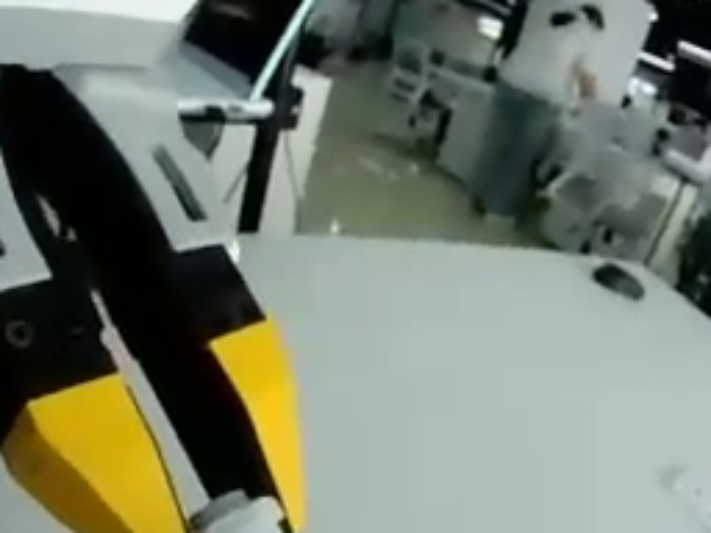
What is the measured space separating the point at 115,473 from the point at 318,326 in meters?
0.43

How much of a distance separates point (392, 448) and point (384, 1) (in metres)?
5.73

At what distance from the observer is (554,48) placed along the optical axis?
346.7cm

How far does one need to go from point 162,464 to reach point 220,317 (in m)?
0.04

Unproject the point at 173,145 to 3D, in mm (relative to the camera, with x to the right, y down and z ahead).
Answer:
(-48, -34, 150)

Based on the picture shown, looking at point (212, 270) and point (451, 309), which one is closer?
point (212, 270)

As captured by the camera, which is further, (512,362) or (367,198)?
(367,198)

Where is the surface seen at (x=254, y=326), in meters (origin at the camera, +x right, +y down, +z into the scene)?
(-0.023, 0.014, 0.134)

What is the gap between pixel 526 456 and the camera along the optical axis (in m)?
0.45

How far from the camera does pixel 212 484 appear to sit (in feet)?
0.41

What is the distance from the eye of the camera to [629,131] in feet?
11.05

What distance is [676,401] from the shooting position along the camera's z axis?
2.081ft

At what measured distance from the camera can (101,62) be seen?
0.452 feet

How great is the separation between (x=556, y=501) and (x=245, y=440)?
366mm

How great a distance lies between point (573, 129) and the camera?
11.270 ft

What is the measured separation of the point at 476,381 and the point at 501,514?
6.41 inches

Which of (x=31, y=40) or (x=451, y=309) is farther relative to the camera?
(x=451, y=309)

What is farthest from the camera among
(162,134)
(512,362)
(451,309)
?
(451,309)

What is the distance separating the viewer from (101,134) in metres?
0.14

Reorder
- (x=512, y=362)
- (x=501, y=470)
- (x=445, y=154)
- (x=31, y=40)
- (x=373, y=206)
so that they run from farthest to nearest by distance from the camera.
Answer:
(x=445, y=154)
(x=373, y=206)
(x=512, y=362)
(x=501, y=470)
(x=31, y=40)

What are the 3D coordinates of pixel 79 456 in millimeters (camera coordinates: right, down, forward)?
(-48, 32, 89)

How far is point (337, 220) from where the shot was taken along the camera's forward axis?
2.96 metres

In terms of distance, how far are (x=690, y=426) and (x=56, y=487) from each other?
2.254 ft
